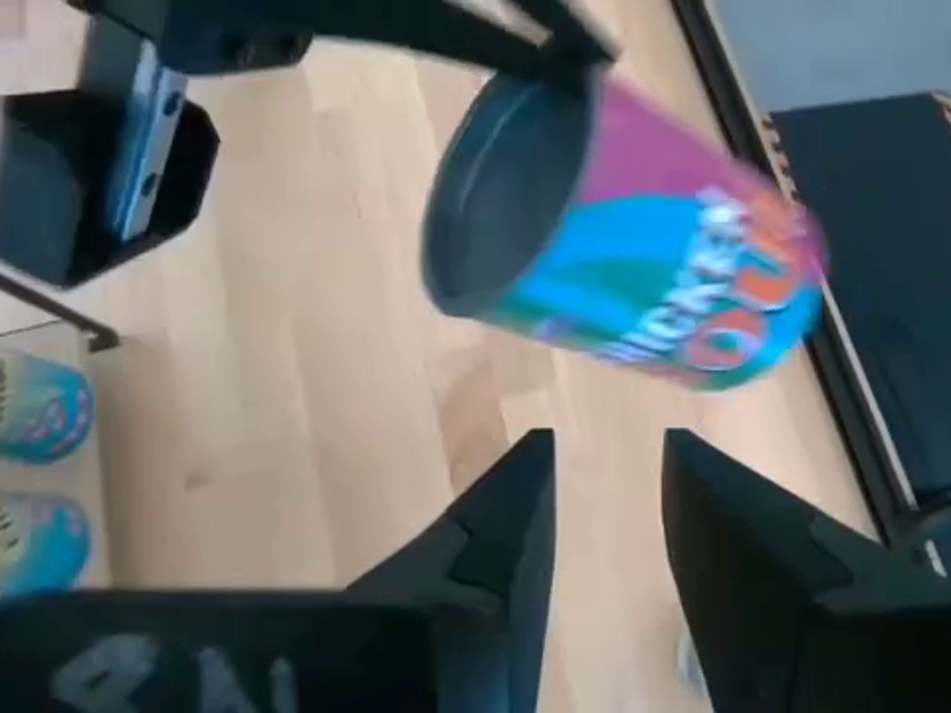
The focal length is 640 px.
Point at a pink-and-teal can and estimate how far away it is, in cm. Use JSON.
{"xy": [636, 238], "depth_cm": 13.2}
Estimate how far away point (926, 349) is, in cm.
135.1
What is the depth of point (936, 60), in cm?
157.7
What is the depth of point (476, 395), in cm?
48.5
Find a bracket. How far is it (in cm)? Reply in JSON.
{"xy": [92, 149], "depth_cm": 13.5}
